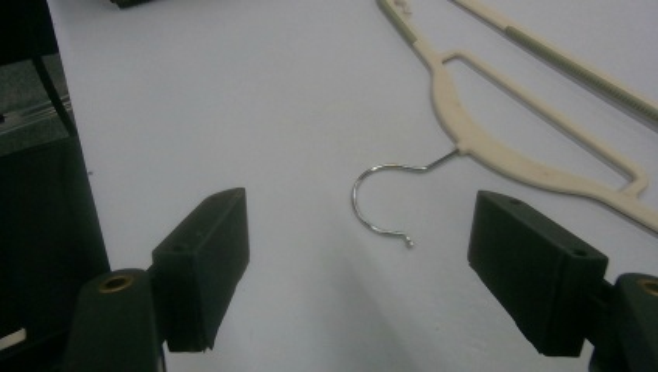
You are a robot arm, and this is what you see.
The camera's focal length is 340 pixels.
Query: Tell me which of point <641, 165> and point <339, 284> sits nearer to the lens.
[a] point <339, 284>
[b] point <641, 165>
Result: [a] point <339, 284>
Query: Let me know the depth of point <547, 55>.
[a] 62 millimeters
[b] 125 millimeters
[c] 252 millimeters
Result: [c] 252 millimeters
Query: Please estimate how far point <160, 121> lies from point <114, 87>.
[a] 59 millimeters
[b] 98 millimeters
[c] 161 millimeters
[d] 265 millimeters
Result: [a] 59 millimeters
